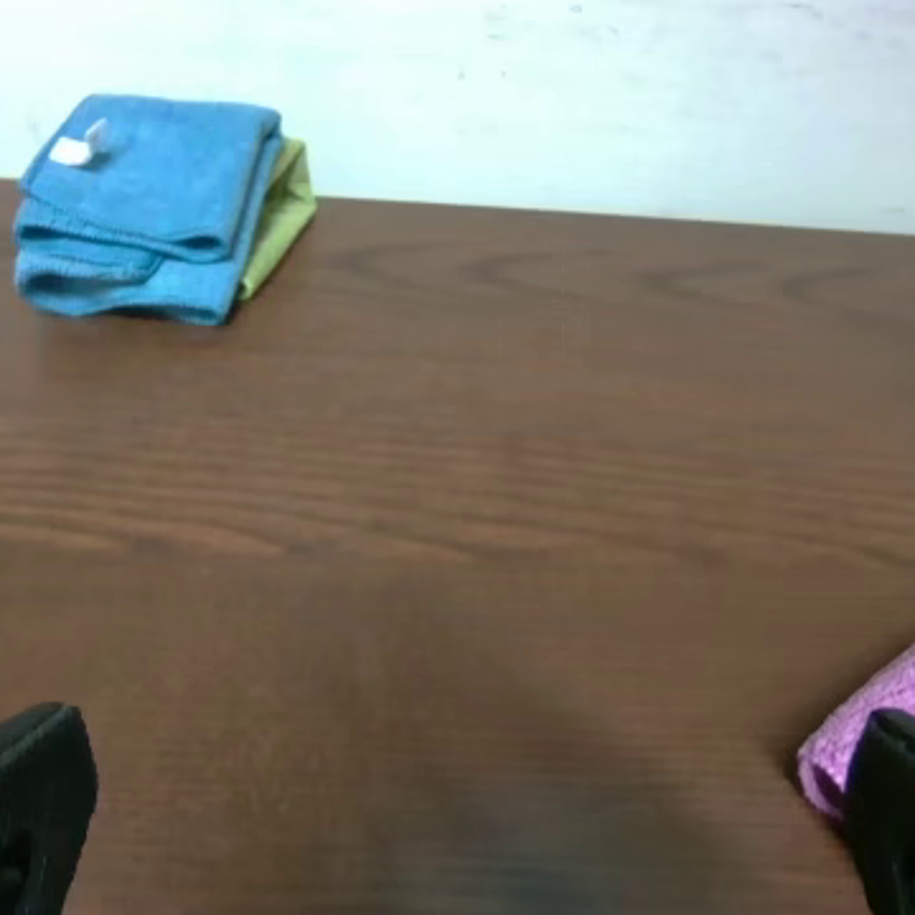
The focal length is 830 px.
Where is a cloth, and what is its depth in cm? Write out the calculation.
Position in the image: (138, 219)
Endpoints: (25, 200), (258, 217)
Size in pixels = √((258 − 25)² + (217 − 200)²) = 234 px
True size ≈ 11.9 cm
Distance = focal length × true size / size in pixels = 830 × 11.9 / 234 = 42.2 cm
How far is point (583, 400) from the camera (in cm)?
42.5
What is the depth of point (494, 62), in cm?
56.6
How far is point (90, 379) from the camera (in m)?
0.408
